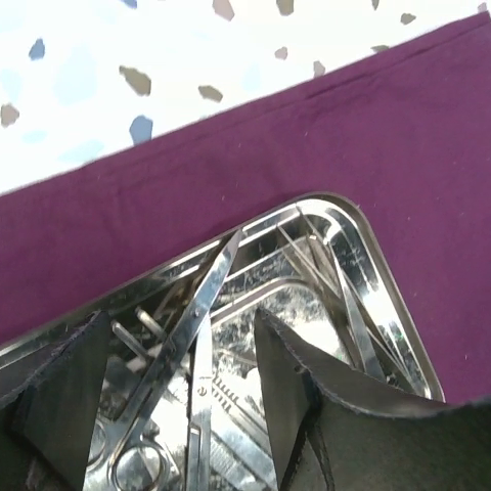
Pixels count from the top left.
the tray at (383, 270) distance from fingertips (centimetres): 13.4
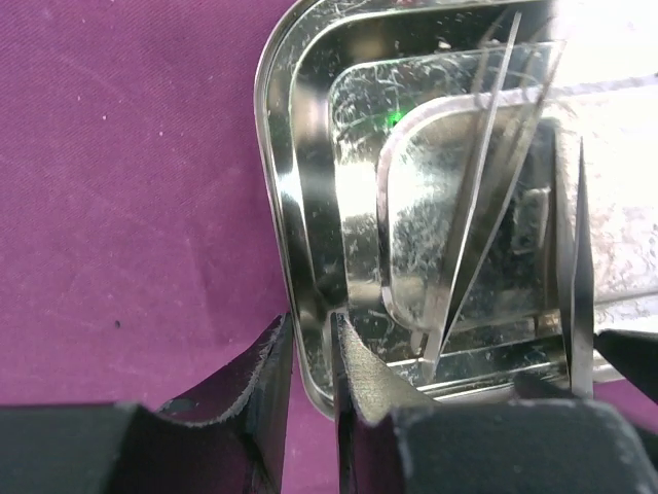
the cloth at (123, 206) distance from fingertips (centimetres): 7.5
